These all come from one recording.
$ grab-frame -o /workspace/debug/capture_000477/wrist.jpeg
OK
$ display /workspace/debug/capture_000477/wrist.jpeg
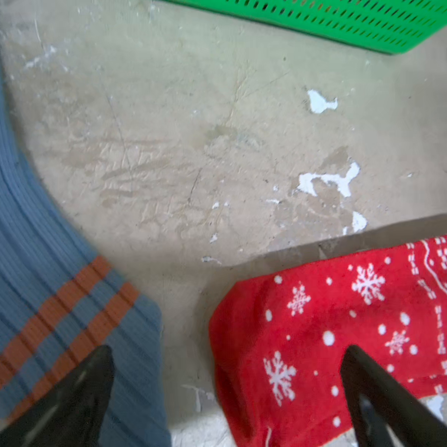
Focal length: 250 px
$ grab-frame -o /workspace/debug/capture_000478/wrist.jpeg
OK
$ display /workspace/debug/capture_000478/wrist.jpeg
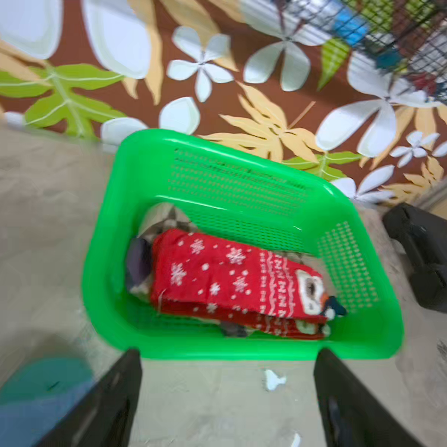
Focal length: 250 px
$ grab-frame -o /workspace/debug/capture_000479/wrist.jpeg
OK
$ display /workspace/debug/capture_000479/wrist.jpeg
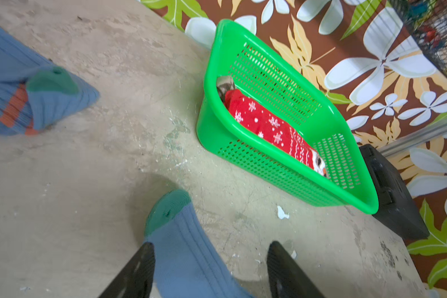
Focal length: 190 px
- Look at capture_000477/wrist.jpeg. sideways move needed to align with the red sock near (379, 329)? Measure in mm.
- Right 87 mm
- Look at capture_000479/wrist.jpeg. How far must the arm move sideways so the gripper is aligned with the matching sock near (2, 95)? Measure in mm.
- Left 184 mm
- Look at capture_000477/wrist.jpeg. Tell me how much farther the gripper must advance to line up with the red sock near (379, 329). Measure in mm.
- 42 mm
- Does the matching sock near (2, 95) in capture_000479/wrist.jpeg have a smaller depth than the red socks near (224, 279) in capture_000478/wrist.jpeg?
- Yes
